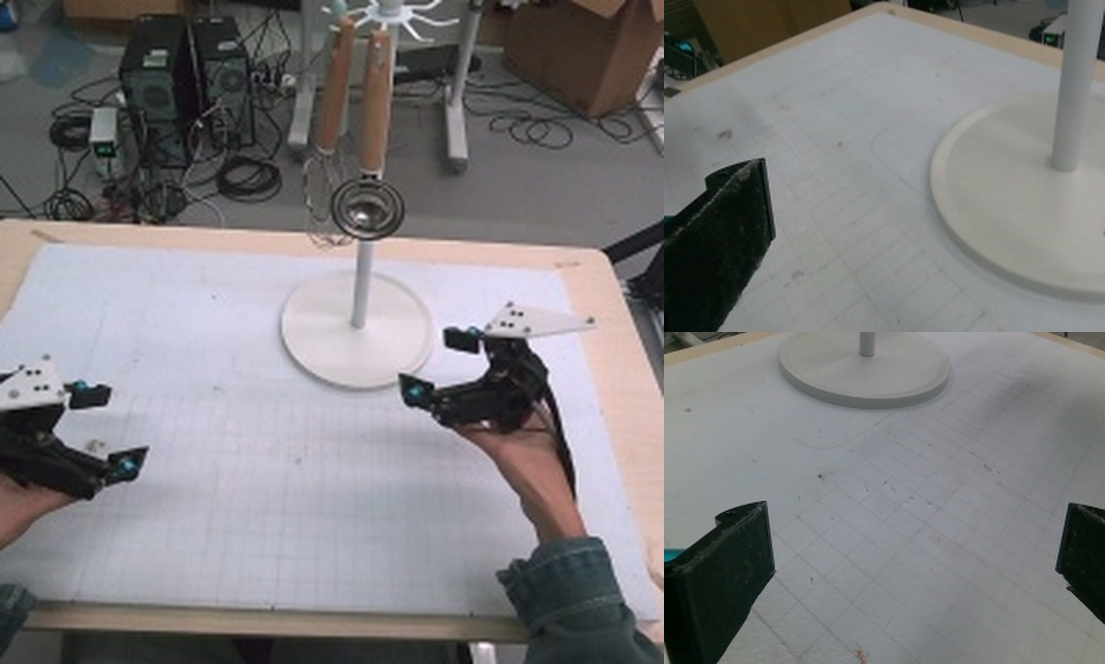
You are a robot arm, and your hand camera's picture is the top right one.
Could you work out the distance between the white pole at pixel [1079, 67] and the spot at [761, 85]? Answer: Best guess: 42.4 cm.
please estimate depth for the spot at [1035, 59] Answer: The spot at [1035, 59] sits about 41.5 cm away.
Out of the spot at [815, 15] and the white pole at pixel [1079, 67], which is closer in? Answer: That would be the white pole at pixel [1079, 67].
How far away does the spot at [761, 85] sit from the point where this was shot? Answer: About 50.6 cm.
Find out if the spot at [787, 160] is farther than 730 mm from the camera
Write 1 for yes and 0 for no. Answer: 0
